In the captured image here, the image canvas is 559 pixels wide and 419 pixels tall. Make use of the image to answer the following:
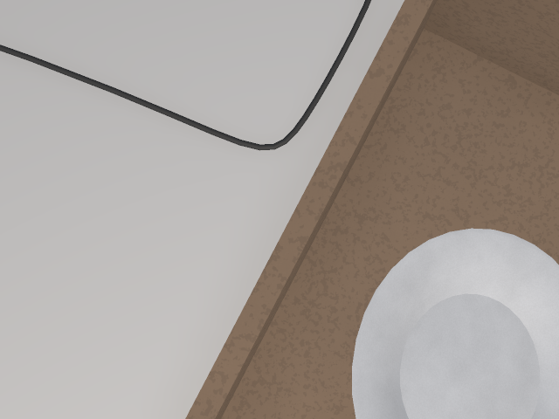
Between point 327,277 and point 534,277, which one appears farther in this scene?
point 327,277

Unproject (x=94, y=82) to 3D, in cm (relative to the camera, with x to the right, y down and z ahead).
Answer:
(-12.0, -8.3, 65.8)

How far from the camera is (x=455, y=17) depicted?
0.618m

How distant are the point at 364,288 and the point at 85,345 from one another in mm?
180

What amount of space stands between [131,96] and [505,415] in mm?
305

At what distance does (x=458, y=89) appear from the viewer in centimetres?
65.8

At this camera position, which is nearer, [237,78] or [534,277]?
[534,277]

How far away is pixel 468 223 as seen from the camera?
647 mm

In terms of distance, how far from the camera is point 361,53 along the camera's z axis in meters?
0.664

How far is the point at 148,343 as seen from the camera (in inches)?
25.24

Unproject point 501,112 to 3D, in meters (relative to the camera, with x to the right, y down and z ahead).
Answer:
(0.143, -0.063, 0.656)

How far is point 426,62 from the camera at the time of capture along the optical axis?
66.0cm

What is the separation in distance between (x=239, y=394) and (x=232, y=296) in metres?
0.061

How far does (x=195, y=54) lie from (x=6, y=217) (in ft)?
0.530

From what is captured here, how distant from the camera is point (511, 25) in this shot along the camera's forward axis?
0.588 meters

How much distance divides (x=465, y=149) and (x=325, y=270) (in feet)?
0.391

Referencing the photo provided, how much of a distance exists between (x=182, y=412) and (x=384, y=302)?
166mm

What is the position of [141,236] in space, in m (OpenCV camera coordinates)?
(-0.089, 0.017, 0.649)

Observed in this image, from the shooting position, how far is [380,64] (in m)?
0.489

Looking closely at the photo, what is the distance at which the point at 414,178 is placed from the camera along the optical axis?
651 millimetres
